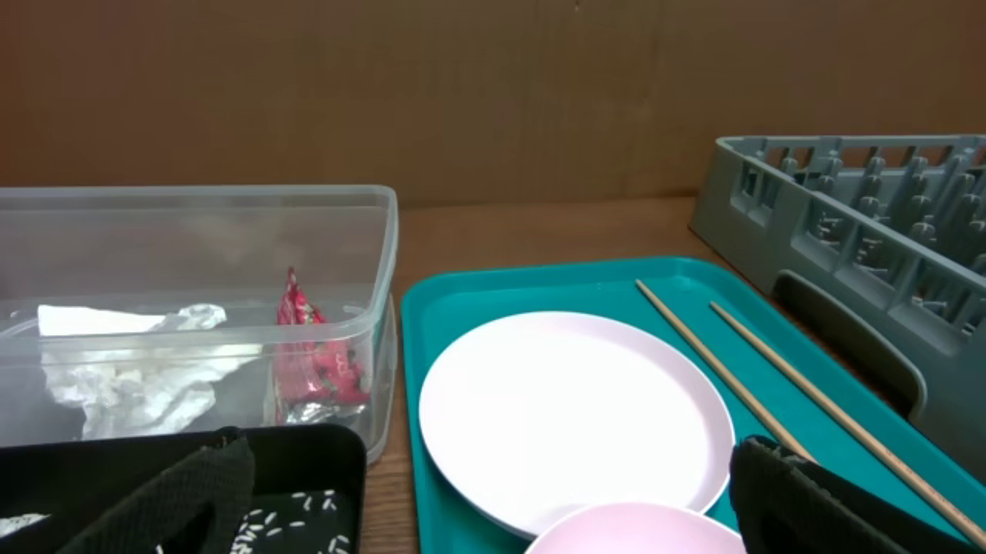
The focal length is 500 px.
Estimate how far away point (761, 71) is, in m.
0.593
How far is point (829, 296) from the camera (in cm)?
39.2
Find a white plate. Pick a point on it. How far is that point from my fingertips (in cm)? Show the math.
Where the fingertips would meet: at (489, 456), depth ≈ 9.5 cm
White plate: at (576, 420), depth ≈ 31.3 cm
Forward = object depth - fingertip depth = 31.3 - 9.5 = 21.8 cm
Right of the fingertips ≈ 5.2 cm
Down from the fingertips ≈ 5.5 cm
Total distance = sqrt(forward^2 + right^2 + down^2) = sqrt(21.8^2 + 5.2^2 + 5.5^2) = 23.1 cm
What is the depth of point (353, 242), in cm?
38.5
